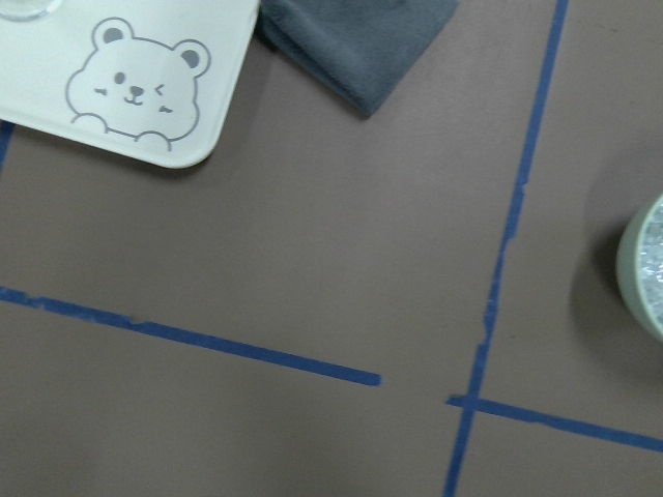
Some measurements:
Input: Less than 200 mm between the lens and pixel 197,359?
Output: nope
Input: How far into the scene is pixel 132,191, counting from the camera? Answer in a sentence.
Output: It's about 368 mm away.
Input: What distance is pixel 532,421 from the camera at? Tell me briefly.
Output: Looks like 373 mm.
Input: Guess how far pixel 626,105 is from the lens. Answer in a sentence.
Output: Its depth is about 396 mm.
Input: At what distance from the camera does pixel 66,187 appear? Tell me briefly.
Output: 365 mm, roughly.
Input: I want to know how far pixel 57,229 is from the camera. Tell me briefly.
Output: 362 mm or so.
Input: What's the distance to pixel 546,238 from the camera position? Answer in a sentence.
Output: Pixel 546,238 sits about 384 mm away.
